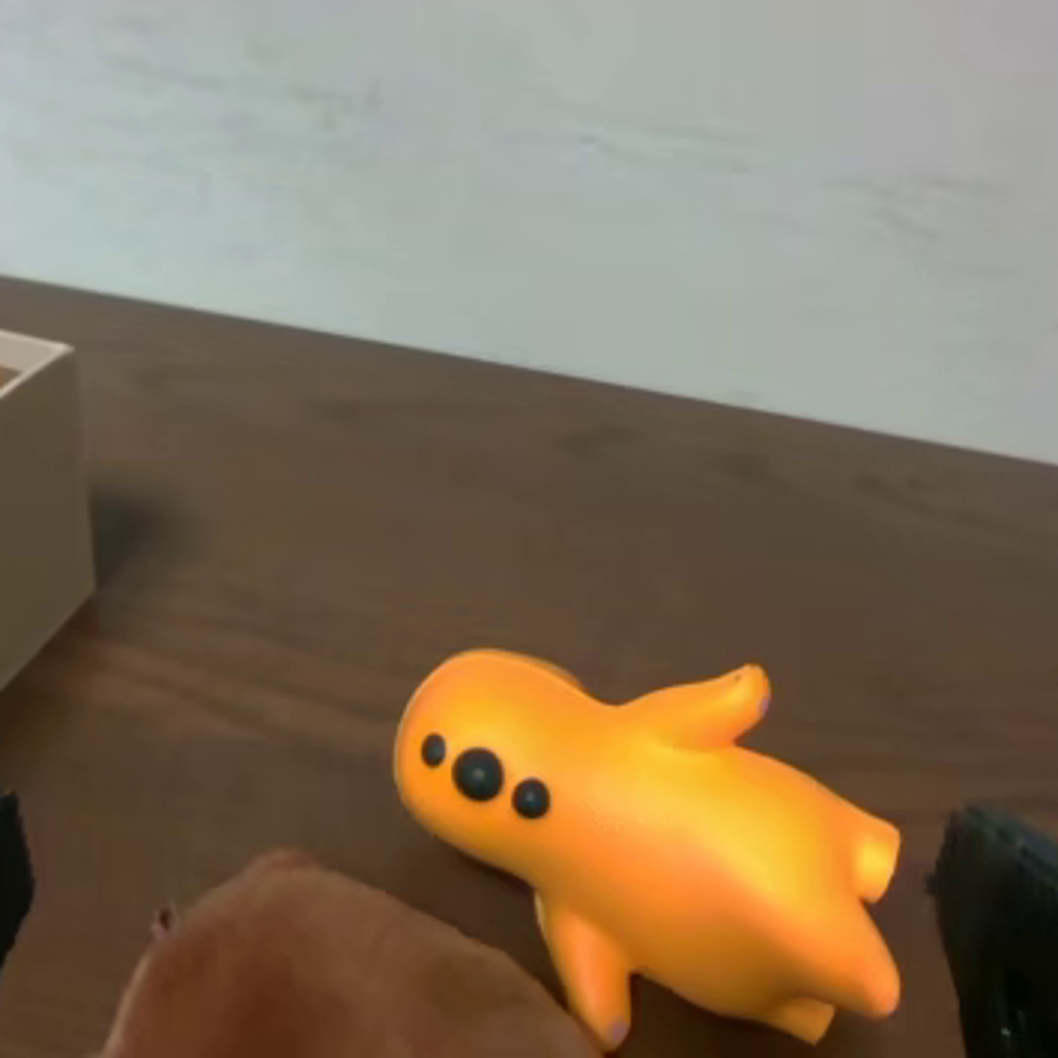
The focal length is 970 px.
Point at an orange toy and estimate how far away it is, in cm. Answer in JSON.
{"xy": [697, 859], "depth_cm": 23.6}
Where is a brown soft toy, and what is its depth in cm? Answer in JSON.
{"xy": [306, 969], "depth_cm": 19.2}
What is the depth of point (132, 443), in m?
0.480
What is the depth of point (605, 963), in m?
0.253
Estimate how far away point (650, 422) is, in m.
0.576
